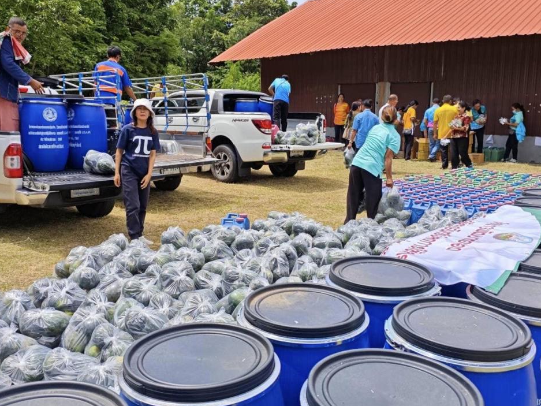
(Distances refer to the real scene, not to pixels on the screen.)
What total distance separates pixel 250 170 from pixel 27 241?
6.62m

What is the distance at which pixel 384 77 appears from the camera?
18.8 meters

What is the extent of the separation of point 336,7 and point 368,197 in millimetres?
18952

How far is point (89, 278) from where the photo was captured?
12.0ft

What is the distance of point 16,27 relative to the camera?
19.7 feet

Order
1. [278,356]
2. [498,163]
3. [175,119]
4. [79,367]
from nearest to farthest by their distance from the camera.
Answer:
1. [278,356]
2. [79,367]
3. [175,119]
4. [498,163]

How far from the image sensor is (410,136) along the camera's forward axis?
15939mm

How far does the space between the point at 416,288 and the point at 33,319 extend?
2136mm

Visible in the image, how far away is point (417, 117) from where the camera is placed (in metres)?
18.4

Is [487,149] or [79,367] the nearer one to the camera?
[79,367]

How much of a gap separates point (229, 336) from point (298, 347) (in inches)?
10.8

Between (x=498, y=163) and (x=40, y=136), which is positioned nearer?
(x=40, y=136)

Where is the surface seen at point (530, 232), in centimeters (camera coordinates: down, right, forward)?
(20, 179, 358)

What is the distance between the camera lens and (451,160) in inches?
525

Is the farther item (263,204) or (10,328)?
(263,204)

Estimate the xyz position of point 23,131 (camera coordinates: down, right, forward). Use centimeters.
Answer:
(-86, -298, 615)

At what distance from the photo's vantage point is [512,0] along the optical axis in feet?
55.4

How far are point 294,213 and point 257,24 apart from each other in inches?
1409

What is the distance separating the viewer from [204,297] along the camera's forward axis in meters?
3.15

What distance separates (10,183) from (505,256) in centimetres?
515

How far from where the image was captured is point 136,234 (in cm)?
580

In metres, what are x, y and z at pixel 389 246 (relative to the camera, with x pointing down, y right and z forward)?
(0.29, 0.80, 3.46)

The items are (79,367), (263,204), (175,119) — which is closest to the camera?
(79,367)
